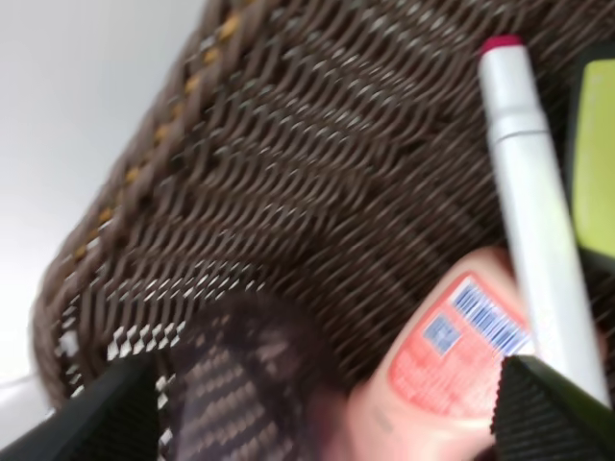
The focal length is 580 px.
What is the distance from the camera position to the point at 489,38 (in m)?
0.18

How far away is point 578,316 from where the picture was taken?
6.14 inches

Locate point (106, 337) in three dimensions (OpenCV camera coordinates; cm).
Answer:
(-8.2, 4.1, 23.2)

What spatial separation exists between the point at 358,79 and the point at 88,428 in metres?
0.13

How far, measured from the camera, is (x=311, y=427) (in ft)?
0.69

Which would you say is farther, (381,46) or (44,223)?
(44,223)

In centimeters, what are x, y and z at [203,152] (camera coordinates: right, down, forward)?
(-3.3, -2.5, 17.5)

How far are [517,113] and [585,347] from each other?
0.222 feet

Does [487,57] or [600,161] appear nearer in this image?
[600,161]

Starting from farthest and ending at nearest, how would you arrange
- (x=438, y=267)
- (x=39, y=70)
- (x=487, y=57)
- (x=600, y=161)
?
1. (x=39, y=70)
2. (x=438, y=267)
3. (x=487, y=57)
4. (x=600, y=161)

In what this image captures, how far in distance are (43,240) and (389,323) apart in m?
0.23

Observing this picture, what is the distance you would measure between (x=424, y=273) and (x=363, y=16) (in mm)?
97

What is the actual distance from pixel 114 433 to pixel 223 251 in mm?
127

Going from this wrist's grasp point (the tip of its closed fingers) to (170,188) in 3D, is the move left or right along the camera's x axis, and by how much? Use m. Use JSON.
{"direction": "left", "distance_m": 0.048}

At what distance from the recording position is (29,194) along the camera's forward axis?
346mm

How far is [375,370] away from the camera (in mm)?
228

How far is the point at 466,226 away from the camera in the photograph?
0.674ft

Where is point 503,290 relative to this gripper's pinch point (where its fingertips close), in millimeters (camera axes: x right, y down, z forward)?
(53, -13, 52)

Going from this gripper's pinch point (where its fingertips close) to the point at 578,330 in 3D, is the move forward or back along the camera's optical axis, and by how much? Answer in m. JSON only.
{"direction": "forward", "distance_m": 0.031}

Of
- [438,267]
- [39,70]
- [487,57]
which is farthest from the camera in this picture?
[39,70]

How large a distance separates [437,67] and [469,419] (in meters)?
0.11

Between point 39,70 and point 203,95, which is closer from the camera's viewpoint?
point 203,95

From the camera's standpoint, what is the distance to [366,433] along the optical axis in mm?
212

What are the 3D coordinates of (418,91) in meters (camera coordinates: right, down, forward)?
(0.034, -0.047, 0.192)

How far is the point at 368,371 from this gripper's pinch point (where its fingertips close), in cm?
11.2

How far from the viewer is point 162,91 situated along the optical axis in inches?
6.46

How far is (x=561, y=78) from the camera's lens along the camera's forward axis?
0.604 feet
